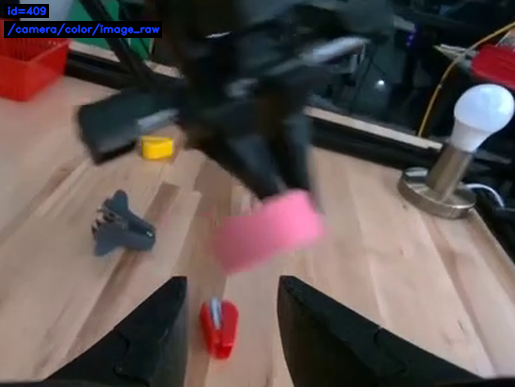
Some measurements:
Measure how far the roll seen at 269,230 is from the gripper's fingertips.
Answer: 3.3 inches.
